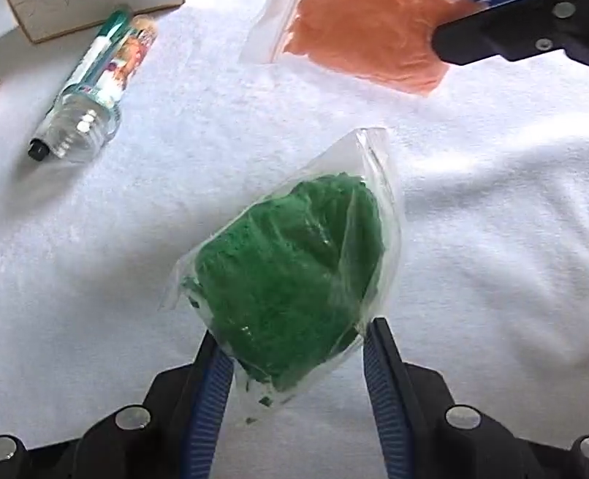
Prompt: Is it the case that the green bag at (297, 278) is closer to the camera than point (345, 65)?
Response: Yep.

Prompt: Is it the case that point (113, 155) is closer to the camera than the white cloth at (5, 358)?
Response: Nope.

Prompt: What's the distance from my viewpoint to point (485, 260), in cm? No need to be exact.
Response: About 16 centimeters.

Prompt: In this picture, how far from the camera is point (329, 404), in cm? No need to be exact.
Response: About 14 centimeters.

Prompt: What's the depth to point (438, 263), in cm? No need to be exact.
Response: About 16 centimeters.

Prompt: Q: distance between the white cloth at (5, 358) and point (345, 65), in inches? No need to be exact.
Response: About 7 inches.

